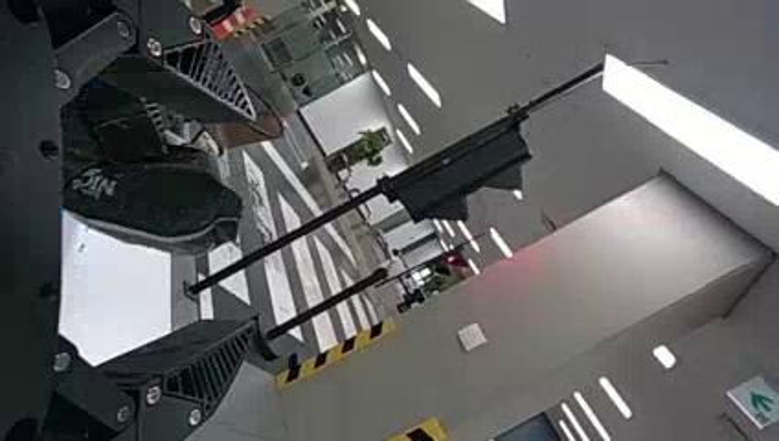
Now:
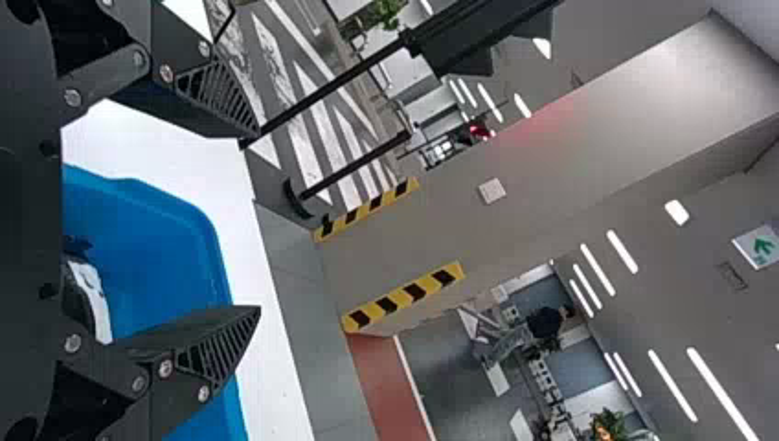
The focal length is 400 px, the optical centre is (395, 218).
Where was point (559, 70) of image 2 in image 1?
[531, 210]
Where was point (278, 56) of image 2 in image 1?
[263, 188]
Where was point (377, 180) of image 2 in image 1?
[355, 314]
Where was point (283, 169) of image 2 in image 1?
[253, 304]
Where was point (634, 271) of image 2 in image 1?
[628, 416]
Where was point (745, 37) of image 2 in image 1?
[695, 195]
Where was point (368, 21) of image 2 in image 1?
[353, 157]
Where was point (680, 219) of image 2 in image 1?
[668, 363]
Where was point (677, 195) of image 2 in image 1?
[664, 340]
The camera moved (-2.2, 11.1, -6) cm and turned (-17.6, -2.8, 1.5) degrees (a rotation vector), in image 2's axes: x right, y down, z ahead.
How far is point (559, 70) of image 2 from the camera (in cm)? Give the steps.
Same point in image 1: (531, 210)
Lens distortion: small
Corrected for the turn = (531, 210) rotated by (17.6, 2.8, -1.5) degrees = (560, 77)
Shift in y = 77 − 70 = 7 px, too small to triangulate
Estimated depth ≈ 472.6 cm
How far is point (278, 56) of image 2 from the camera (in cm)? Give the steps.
Same point in image 1: (263, 188)
Lens distortion: small
Corrected for the turn = (263, 188) rotated by (17.6, 2.8, -1.5) degrees = (273, 62)
Shift in y = 62 − 56 = 6 px, too small to triangulate
Estimated depth ≈ 426.6 cm
